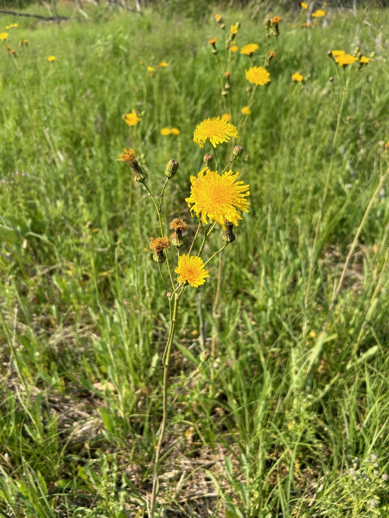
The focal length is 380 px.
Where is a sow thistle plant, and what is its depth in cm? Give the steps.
Position in the image: (191, 263)
Opposite edges: (151, 511), (216, 117)
Size in pixels = √((216 - 151)² + (511 - 117)²) = 399 px
Physical size ≈ 38.0 cm
Depth = focal length · physical size / size in pixels = 380 · 38.0 / 399 = 36.2 cm
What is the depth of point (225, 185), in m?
0.351
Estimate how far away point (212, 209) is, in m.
0.343
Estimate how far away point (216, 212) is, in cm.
34.2
